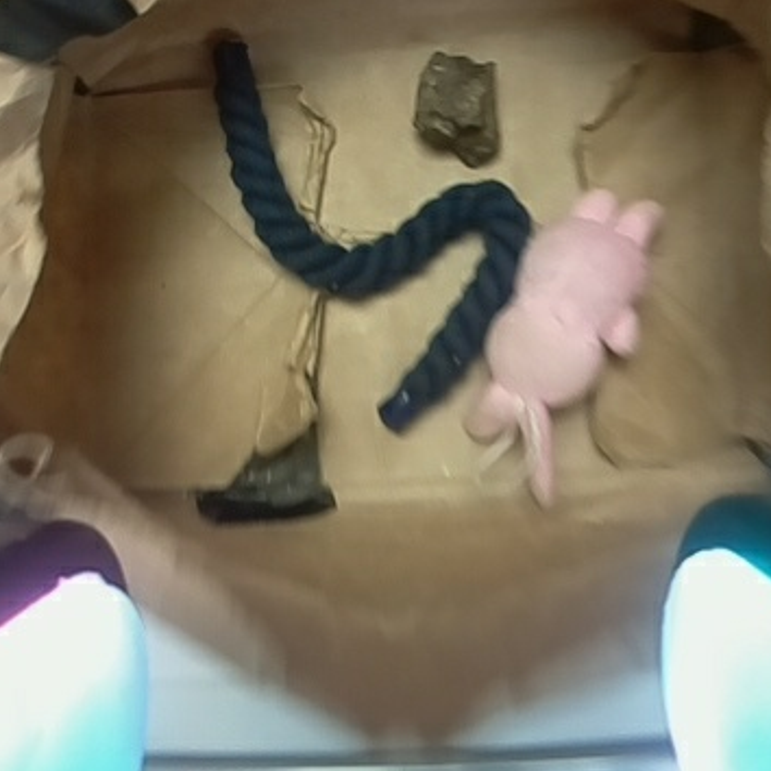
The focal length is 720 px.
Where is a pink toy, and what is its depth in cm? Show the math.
Position in the image: (580, 277)
Edges: (502, 311), (604, 356)
Size in the image = sqrt((604 - 502)^2 + (356 - 311)^2) = 111 px
True size ≈ 3.5 cm
Depth = focal length * true size / size in the image = 720 * 3.5 / 111 = 22.7 cm
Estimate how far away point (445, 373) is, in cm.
24.9
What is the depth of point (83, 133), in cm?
27.4
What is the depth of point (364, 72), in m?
0.273
